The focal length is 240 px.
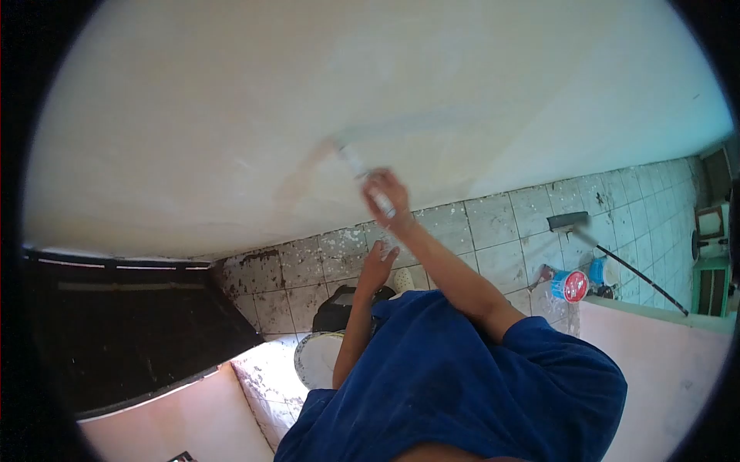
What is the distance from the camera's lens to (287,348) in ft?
4.497

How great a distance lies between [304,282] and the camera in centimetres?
142.6

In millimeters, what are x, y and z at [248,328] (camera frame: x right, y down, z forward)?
(-981, 712, 1369)

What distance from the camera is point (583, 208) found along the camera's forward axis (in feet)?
4.139

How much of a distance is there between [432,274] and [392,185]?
0.557 feet

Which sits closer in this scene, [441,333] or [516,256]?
[441,333]

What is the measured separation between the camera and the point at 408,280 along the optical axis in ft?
4.244

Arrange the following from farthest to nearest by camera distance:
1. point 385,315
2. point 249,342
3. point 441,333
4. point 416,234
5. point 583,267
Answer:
point 249,342
point 583,267
point 385,315
point 416,234
point 441,333

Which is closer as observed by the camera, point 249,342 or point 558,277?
point 558,277

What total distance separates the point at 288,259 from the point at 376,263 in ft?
3.758

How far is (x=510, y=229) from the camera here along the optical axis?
51.48 inches

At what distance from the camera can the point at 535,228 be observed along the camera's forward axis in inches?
49.91

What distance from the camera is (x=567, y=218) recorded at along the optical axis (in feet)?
4.162

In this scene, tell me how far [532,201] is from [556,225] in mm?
242

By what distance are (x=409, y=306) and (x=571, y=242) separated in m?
1.416

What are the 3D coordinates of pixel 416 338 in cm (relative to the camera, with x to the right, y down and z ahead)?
(4.9, 17.8, 35.4)

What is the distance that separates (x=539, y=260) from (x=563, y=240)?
0.237 meters

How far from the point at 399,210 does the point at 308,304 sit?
1264 mm

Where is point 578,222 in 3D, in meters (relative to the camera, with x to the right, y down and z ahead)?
(1.334, -0.045, 1.247)

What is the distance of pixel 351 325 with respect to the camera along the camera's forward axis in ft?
1.453

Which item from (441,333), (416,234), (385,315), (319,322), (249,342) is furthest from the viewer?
(249,342)

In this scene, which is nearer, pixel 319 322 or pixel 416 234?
pixel 416 234

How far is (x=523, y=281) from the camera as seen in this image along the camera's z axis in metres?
1.265
